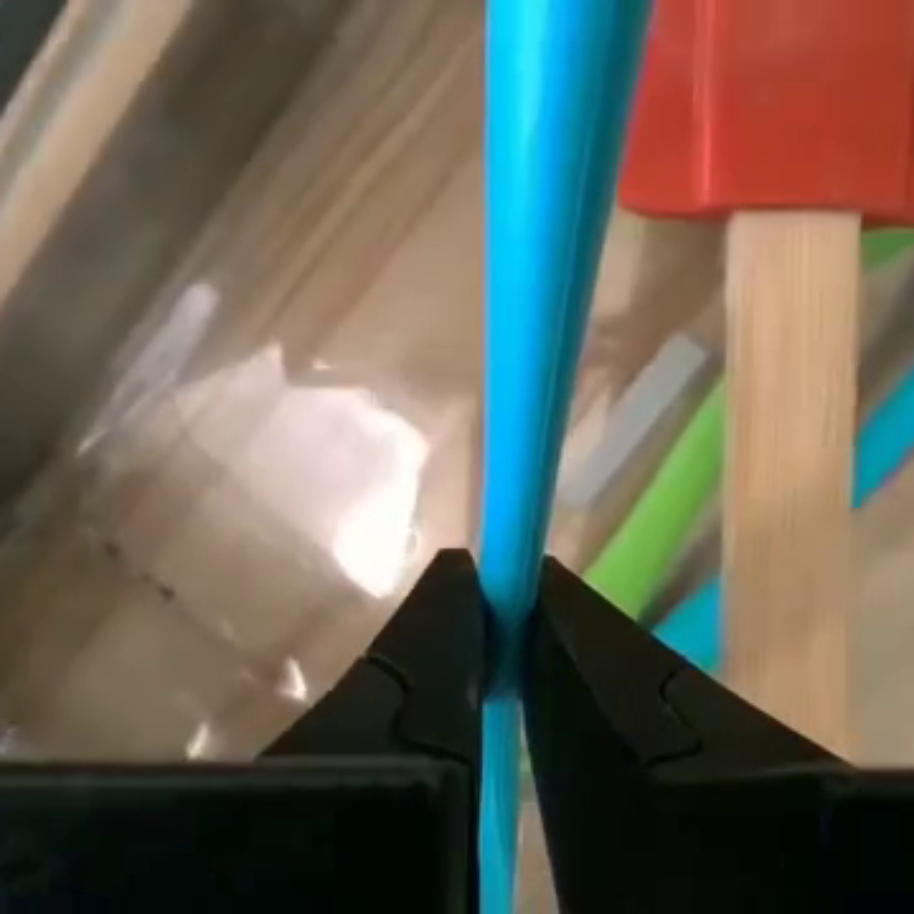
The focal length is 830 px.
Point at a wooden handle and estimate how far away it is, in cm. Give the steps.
Location: (795, 250)
Edge pixels: (727, 480), (849, 481)
Span in pixels = √((849 - 727)² + (481 - 480)²) = 122 px
Physical span ≈ 1.9 cm
Distance = focal length · physical span / span in pixels = 830 · 1.9 / 122 = 12.9 cm
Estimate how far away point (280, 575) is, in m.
0.20
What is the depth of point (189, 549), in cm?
20.3
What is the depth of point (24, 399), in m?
0.19
